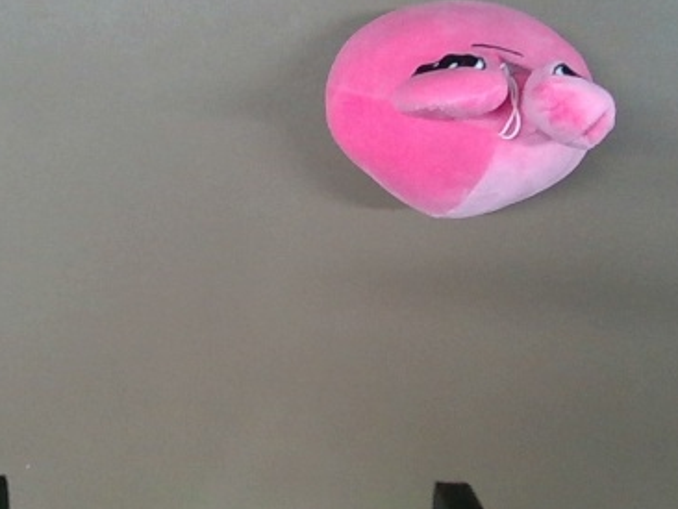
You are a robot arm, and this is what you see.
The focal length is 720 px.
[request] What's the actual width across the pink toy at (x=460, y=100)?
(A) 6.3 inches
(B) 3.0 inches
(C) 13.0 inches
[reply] (A) 6.3 inches
